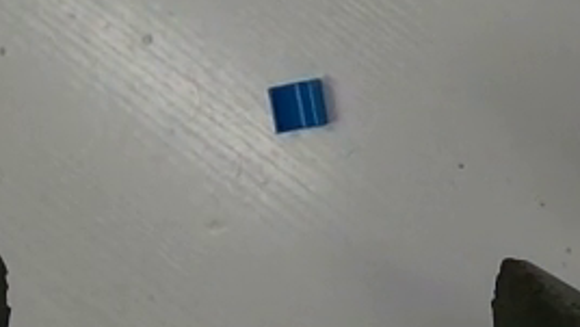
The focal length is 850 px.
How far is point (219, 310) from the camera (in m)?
0.31
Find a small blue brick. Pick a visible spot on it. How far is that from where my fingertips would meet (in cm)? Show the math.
Where the fingertips would meet: pixel (246, 278), depth ≈ 14.9 cm
Small blue brick: pixel (299, 102), depth ≈ 28.2 cm
Ahead = object depth - fingertip depth = 28.2 - 14.9 = 13.3 cm
Right of the fingertips ≈ 1.3 cm
Down from the fingertips ≈ -4.2 cm
Distance = sqrt(ahead^2 + right^2 + down^2) = sqrt(13.3^2 + 1.3^2 + (-4.2)^2) = 14.0 cm
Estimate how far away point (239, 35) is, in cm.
29.1
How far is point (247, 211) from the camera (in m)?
0.30
